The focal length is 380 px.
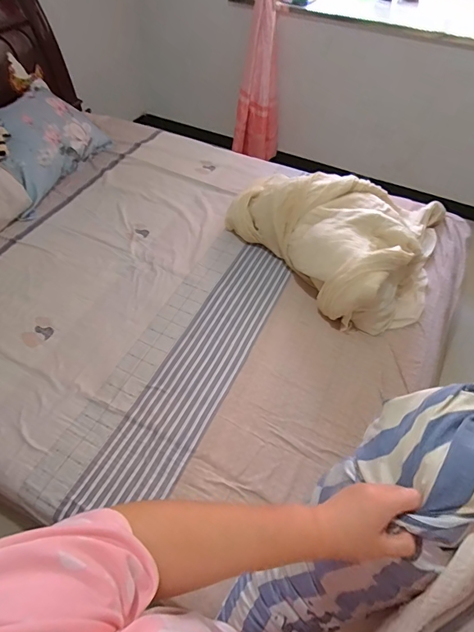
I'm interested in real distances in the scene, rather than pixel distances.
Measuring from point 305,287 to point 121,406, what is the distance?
2.523 feet

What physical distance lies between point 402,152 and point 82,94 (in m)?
1.931

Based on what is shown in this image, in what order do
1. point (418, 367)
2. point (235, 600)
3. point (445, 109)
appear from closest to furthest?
point (235, 600) < point (418, 367) < point (445, 109)

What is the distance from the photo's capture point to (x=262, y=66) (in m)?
1.981

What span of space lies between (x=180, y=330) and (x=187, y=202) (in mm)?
669

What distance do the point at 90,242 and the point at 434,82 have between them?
2031 mm

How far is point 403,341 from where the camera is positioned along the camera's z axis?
4.198 ft

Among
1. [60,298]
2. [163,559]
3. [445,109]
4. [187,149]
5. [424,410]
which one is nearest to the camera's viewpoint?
[163,559]

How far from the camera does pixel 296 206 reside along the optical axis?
137.6 cm

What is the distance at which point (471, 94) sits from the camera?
6.646ft

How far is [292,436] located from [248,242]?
31.64 inches

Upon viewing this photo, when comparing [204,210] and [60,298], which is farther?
[204,210]

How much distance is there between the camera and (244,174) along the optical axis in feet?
6.129

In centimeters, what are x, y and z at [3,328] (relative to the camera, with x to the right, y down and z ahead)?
(-80.5, 4.4, 130.2)

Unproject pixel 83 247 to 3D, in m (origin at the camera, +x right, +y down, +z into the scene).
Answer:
(-0.625, -0.281, 1.540)

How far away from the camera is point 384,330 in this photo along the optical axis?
130.8 centimetres

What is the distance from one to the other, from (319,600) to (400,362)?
773 millimetres

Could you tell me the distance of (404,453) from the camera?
1.560ft

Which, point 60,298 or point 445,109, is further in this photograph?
point 445,109

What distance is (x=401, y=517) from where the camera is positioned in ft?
1.363

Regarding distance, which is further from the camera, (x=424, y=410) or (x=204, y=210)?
(x=204, y=210)

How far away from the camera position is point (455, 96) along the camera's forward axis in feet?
6.790

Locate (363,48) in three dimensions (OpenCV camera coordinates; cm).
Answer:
(70.2, -149.1, 210.1)
